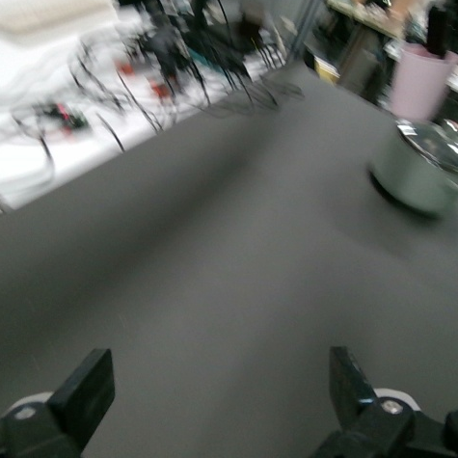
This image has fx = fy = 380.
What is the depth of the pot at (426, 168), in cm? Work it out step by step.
Actual span ≈ 20.6 cm
Edges: (407, 205), (454, 130)
Span in pixels = √((454 - 407)² + (205 - 130)²) = 89 px
Distance from the camera = focal length × actual span / span in pixels = 380 × 20.6 / 89 = 88.0 cm
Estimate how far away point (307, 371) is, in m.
0.52
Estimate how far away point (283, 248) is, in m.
0.68
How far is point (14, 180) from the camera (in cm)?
58.5
